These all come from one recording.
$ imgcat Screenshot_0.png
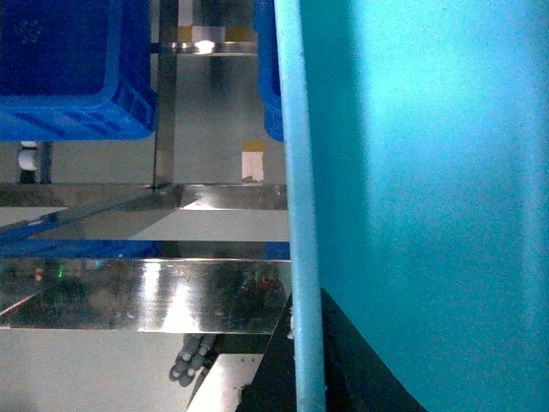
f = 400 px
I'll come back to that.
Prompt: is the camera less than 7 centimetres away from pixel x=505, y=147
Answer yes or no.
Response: No.

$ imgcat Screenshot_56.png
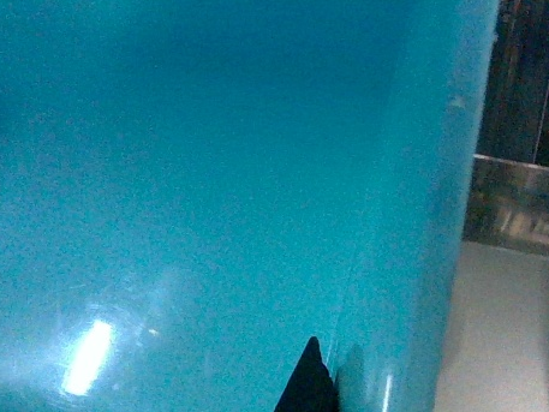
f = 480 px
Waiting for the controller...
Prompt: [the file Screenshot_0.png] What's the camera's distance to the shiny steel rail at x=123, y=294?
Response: 20 centimetres.

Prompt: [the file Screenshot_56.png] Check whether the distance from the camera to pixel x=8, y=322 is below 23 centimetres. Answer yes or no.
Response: Yes.

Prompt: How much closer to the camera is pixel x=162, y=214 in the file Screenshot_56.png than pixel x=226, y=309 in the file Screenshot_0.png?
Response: 3 centimetres.

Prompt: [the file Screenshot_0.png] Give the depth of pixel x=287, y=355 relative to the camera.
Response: 7 centimetres.

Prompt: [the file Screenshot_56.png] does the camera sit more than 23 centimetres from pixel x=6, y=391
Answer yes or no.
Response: No.

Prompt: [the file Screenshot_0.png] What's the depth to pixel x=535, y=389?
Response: 16 centimetres.

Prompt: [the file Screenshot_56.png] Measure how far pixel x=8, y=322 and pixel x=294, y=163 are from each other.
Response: 12 centimetres.

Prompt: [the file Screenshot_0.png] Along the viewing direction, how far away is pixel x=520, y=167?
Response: 16 centimetres.

